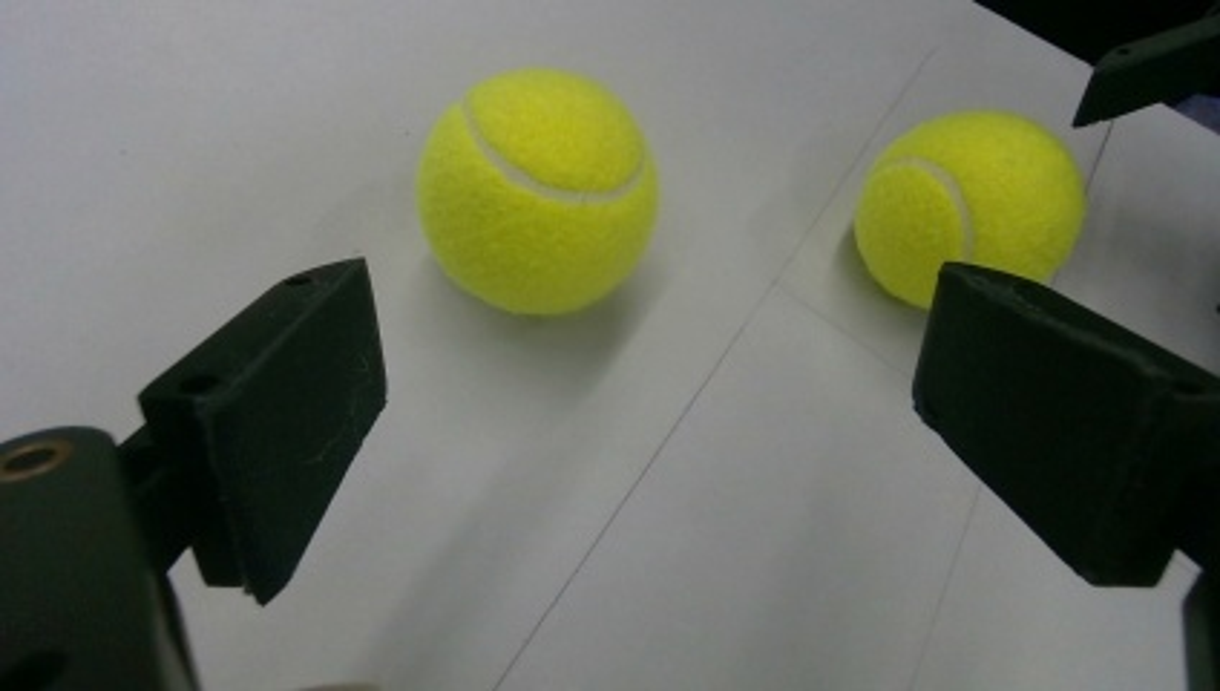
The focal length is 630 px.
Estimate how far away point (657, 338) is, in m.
0.203
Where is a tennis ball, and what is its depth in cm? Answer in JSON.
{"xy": [536, 179], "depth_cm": 14.6}
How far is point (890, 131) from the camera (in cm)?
27.6
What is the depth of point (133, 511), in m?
0.055
